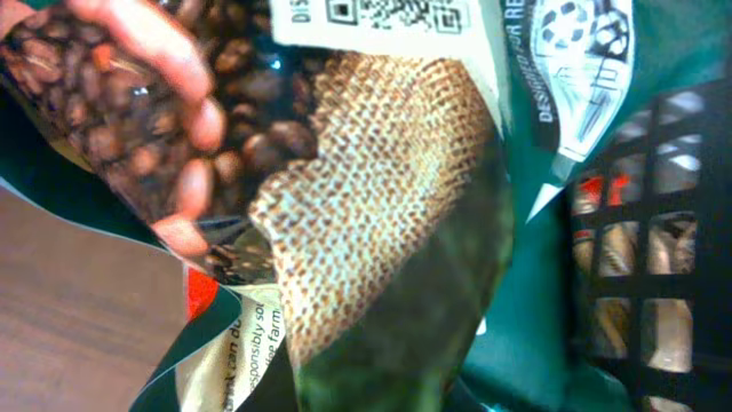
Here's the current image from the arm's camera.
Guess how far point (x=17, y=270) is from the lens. 265 mm
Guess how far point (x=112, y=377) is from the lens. 270 mm
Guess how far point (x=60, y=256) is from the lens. 274 mm
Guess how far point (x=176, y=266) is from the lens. 297 mm
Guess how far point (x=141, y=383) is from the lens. 274 mm
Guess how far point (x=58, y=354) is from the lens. 263 mm
